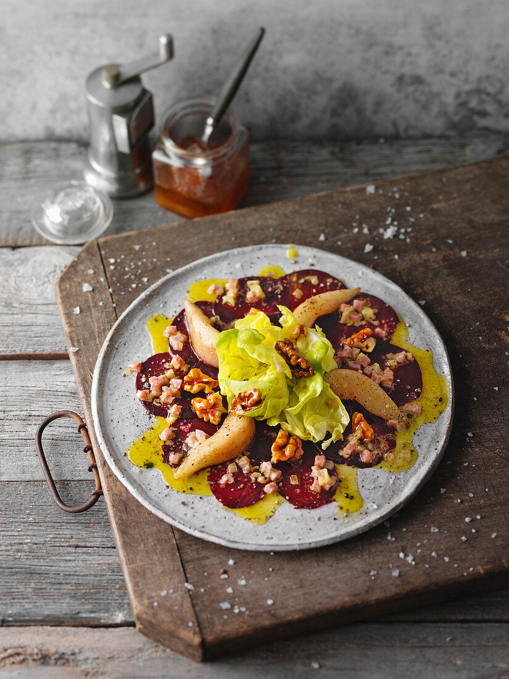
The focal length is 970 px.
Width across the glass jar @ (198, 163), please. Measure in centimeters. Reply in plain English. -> Around 8.5 centimetres across.
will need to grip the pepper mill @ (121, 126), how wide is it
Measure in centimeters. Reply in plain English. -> 5.5 centimetres or so.
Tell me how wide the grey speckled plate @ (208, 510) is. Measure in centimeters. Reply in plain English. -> 26.2 centimetres, roughly.
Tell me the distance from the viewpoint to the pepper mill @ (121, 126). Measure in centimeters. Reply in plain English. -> About 84.3 centimetres.
